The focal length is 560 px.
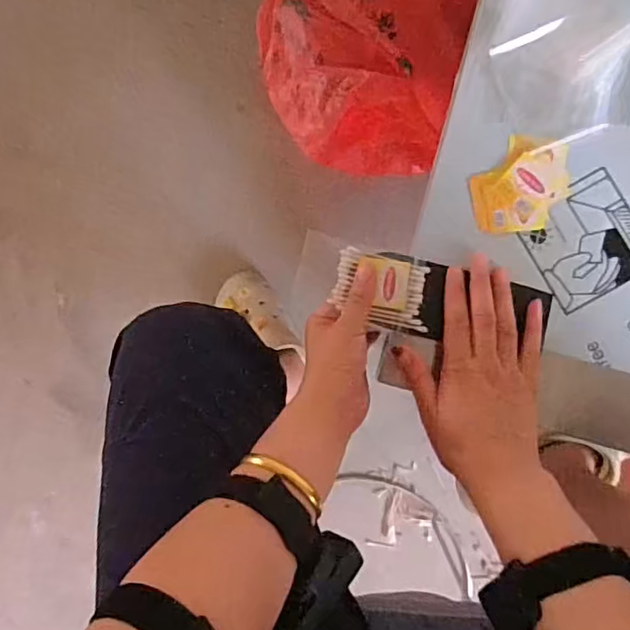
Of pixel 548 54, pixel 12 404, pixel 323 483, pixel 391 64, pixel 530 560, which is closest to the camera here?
pixel 530 560

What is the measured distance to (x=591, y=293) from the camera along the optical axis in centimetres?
46.8

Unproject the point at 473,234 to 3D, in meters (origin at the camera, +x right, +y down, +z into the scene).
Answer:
(0.130, -0.067, 0.465)

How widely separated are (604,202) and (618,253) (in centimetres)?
4.3

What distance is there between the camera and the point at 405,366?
1.476 feet

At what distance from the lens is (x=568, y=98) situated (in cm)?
46.8

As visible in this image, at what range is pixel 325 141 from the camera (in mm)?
782

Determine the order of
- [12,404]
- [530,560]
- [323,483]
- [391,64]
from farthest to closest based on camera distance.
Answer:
[12,404], [391,64], [323,483], [530,560]

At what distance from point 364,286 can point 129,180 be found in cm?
66.6

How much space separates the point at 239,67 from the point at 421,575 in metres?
0.877

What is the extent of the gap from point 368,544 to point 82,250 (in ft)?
2.230

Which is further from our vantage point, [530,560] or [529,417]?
[529,417]

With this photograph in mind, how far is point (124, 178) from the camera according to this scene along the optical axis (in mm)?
965

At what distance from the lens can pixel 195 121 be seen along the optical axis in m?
0.959

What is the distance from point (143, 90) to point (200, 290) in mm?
363

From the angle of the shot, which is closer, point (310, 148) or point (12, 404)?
point (310, 148)

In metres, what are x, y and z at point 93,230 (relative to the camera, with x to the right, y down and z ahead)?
(-0.382, -0.146, 0.954)

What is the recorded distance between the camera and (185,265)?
0.971 m

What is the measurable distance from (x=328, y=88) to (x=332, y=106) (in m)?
0.025

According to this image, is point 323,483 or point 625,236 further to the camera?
point 625,236

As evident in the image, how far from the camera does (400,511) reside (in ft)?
3.012

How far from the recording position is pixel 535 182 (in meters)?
0.466

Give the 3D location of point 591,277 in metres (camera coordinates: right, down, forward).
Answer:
(0.227, -0.031, 0.468)
